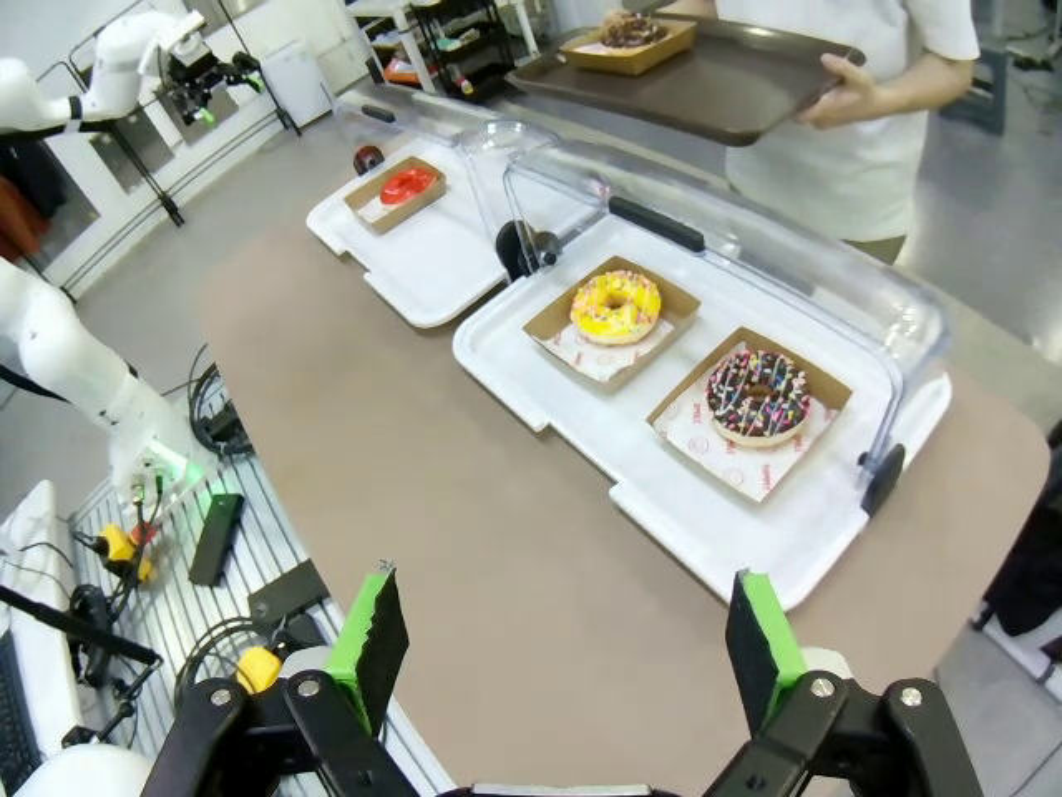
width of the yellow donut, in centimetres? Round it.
Roughly 9 centimetres
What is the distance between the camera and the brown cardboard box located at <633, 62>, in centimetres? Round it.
Roughly 62 centimetres
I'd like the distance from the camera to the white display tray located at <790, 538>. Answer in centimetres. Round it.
Roughly 45 centimetres
